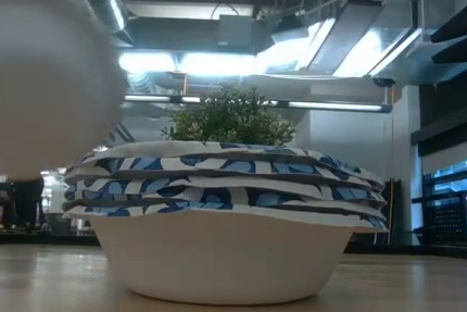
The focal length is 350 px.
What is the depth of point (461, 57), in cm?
45.8
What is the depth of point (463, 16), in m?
0.424
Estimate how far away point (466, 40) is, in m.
0.465
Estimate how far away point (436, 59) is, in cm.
47.2
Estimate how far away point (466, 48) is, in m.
0.460
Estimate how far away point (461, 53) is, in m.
0.460
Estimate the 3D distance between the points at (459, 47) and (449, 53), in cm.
1.5
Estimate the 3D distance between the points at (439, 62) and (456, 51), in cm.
2.3
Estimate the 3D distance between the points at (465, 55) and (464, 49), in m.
0.012
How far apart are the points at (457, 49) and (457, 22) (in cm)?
4.8
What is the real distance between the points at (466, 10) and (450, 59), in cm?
5.9
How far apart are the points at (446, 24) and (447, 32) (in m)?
0.012
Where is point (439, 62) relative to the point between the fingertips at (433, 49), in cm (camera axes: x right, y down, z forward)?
1.3, 1.3, 1.0
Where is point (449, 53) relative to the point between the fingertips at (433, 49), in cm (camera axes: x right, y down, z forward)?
2.4, 0.3, 0.6
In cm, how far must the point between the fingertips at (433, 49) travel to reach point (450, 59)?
2.5
